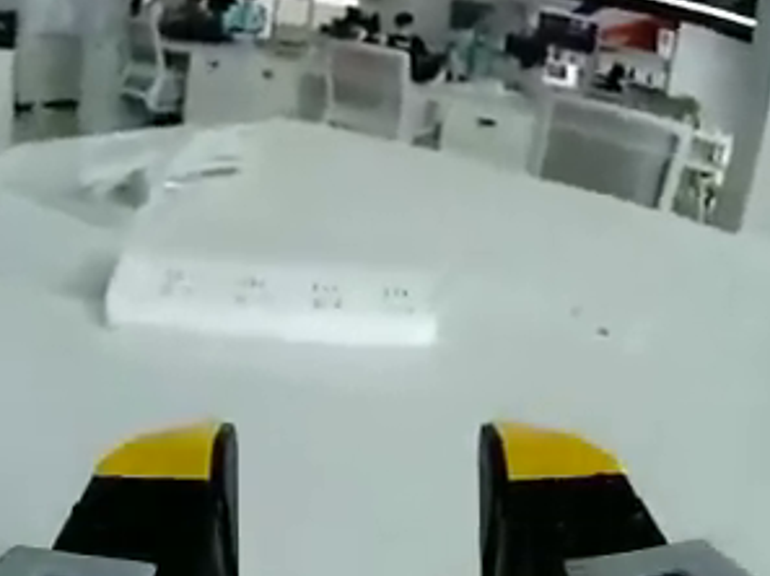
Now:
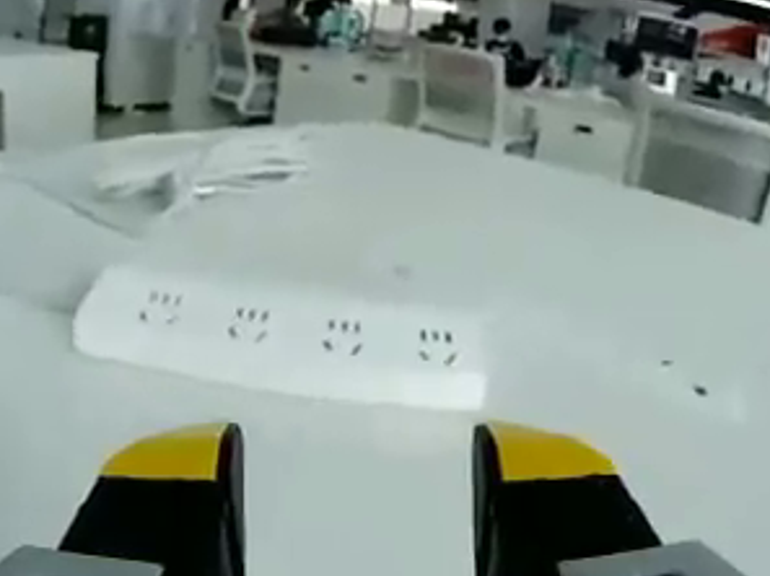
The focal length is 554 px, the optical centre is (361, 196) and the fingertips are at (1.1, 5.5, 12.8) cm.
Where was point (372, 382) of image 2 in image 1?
[348, 329]
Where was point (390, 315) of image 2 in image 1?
[360, 279]
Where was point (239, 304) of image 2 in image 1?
[242, 276]
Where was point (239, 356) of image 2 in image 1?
[243, 316]
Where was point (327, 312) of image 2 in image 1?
[312, 278]
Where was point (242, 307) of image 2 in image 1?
[244, 278]
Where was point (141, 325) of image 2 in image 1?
[164, 298]
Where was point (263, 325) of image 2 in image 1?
[261, 291]
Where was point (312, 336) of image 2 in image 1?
[302, 296]
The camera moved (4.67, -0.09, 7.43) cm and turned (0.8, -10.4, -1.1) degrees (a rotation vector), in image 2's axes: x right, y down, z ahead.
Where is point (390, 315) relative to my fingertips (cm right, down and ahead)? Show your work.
Match in image 1: (360, 279)
Lens distortion: small
Corrected for the turn = (360, 279) rotated by (-0.8, 10.4, 1.1) degrees = (460, 289)
Shift in x = 460 - 390 = 70 px
Pixels from centre = 460 - 361 = 99 px
Depth = (focal length · move right - pixels from centre · move ahead) / shift = (554 · 4.67 - 99 · 7.43) / 70 = (2587.18 - 735.57) / 70 = 1851.61 / 70 = 26.5 cm
Right of the camera = (x - centre x) · depth / focal length = (390 - 361) · 26.5 / 554 = 1.4 cm
Down from the camera = (y - centre y) · depth / focal length = (315 - 196) · 26.5 / 554 = 5.7 cm
Offset = (right, down, depth) - fingertips = (1.4, 5.7, 26.5) - (1.1, 5.5, 12.8) = (0.3, 0.2, 13.7) cm
Between the fingers? no
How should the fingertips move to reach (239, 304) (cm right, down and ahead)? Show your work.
Match in image 1: (242, 276)
Lens distortion: small
Corrected for the turn = (242, 276) rotated by (-0.8, 10.4, 1.1) degrees = (343, 281)
Shift in x = 343 - 239 = 104 px
Pixels from centre = 343 - 361 = -18 px
Depth = (focal length · move right - pixels from centre · move ahead) / shift = (554 · 4.67 - (-18) · 7.43) / 104 = (2587.18 - (-133.74)) / 104 = 2720.92 / 104 = 26.2 cm
Right of the camera ≈ -5.9 cm
Down from the camera ≈ 5.3 cm
Offset = (right, down, depth) - fingertips = (-5.9, 5.3, 26.2) - (1.1, 5.5, 12.8) = (-7.0, -0.2, 13.4) cm
Between the fingers? no
